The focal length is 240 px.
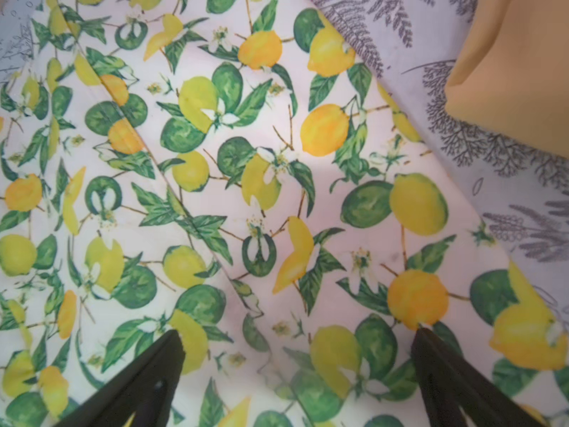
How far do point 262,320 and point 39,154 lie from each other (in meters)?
0.175

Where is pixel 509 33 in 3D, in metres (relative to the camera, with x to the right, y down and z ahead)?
(0.076, -0.057, 0.075)

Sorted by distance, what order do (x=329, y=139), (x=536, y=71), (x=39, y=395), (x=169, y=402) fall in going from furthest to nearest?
(x=39, y=395) → (x=329, y=139) → (x=169, y=402) → (x=536, y=71)

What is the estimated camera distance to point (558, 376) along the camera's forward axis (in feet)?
0.274

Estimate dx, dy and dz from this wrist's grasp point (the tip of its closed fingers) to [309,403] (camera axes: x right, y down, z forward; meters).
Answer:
(0.007, 0.030, 0.012)

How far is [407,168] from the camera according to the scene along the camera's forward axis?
10.3 cm

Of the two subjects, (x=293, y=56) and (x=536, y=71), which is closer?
(x=536, y=71)

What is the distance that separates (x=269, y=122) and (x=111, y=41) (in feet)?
0.393

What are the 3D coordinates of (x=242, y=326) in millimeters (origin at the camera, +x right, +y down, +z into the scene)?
(-20, 51, 118)

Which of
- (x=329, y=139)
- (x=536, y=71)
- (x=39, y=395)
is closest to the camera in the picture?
(x=536, y=71)

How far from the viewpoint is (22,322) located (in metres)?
0.153

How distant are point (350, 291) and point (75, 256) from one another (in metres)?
0.156

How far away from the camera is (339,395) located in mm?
104

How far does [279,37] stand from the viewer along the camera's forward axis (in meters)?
0.124

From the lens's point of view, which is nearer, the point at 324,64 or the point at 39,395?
the point at 324,64

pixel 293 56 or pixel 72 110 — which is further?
pixel 72 110

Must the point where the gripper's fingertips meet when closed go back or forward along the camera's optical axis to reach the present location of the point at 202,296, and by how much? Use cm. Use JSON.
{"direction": "forward", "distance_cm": 2.9}

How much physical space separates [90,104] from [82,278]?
9.8 cm

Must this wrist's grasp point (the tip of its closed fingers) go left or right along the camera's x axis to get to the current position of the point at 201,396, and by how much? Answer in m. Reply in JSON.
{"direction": "left", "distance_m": 0.044}

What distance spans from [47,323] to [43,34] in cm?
17.9

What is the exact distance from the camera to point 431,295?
0.097 metres

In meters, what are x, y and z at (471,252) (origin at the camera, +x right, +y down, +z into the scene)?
(0.077, 0.015, 0.094)

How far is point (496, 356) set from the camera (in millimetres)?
89

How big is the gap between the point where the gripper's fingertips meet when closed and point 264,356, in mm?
27

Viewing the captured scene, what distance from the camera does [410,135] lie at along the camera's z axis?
0.103m

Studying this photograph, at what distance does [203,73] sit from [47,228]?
0.129 metres

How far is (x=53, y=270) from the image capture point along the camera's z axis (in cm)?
15.0
